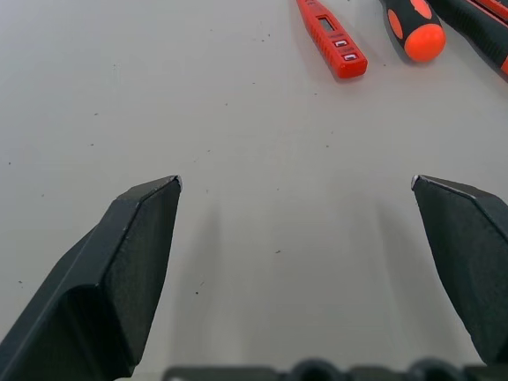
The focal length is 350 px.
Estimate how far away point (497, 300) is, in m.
0.067
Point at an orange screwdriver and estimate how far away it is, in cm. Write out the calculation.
Location: (339, 49)
Edge pixels: (310, 35), (335, 18)
Apparent size = √((335 - 310)² + (35 - 18)²) = 30 px
Actual size ≈ 1.8 cm
Depth = focal length · actual size / apparent size = 350 · 1.8 / 30 = 21.0 cm
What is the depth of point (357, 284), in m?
0.131
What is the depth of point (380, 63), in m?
0.202
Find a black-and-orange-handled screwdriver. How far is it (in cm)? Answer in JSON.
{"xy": [415, 26], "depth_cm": 18.8}
